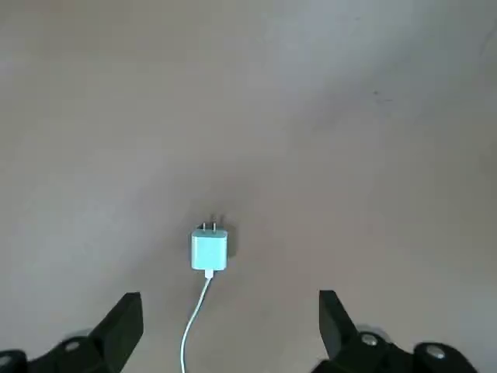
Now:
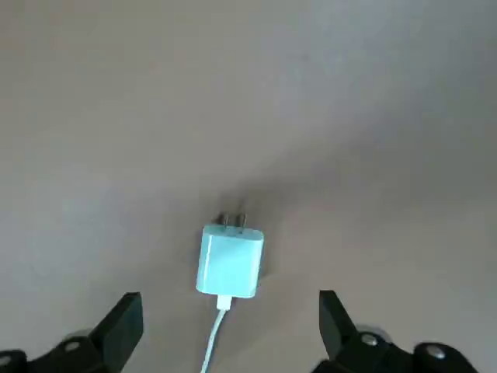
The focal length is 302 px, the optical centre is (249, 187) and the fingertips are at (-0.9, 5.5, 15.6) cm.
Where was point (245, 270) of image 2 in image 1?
[218, 256]
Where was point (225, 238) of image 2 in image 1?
[205, 238]
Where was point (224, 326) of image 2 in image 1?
[211, 288]
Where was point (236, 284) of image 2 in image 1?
[214, 263]
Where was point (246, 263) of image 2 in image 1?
[218, 251]
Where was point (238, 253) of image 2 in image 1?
[213, 246]
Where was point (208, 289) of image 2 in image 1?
[198, 266]
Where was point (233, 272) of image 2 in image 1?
[211, 257]
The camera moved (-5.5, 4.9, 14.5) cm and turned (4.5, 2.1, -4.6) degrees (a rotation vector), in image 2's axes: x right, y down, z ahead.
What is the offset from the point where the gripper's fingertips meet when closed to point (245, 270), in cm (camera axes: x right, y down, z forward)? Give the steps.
Same point in image 1: (218, 256)
Lens distortion: small
Corrected for the turn = (218, 256) rotated by (-4.5, -2.1, 4.6) degrees = (199, 279)
Parallax in x = 199 - 245 = -46 px
Pixels from centre = 199 - 249 = -50 px
Depth = (focal length * move right - pixels from centre * move ahead) / parallax = (302 * (-5.5) - (-50) * 14.5) / (-46) = (-1661 - (-725)) / (-46) = -936 / (-46) = 20.3 cm
Right of the camera = (x - centre x) * depth / focal length = (245 - 249) * 20.3 / 302 = -0.3 cm
Down from the camera = (y - centre y) * depth / focal length = (270 - 187) * 20.3 / 302 = 5.6 cm
Offset = (right, down, depth) - fingertips = (-0.3, 5.6, 20.3) - (-0.9, 5.5, 15.6) = (0.6, 0.1, 4.7) cm
Between the fingers? no
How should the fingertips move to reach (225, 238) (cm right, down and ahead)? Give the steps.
Same point in image 1: (205, 238)
Lens distortion: small
Corrected for the turn = (205, 238) rotated by (-4.5, -2.1, 4.6) degrees = (188, 259)
Parallax in x = 188 - 225 = -37 px
Pixels from centre = 188 - 249 = -61 px
Depth = (focal length * move right - pixels from centre * move ahead) / parallax = (302 * (-5.5) - (-61) * 14.5) / (-37) = (-1661 - (-884.5)) / (-37) = -776.5 / (-37) = 21.0 cm
Right of the camera = (x - centre x) * depth / focal length = (225 - 249) * 21.0 / 302 = -1.7 cm
Down from the camera = (y - centre y) * depth / focal length = (238 - 187) * 21.0 / 302 = 3.5 cm
Offset = (right, down, depth) - fingertips = (-1.7, 3.5, 21.0) - (-0.9, 5.5, 15.6) = (-0.8, -2.0, 5.4) cm
Between the fingers? no
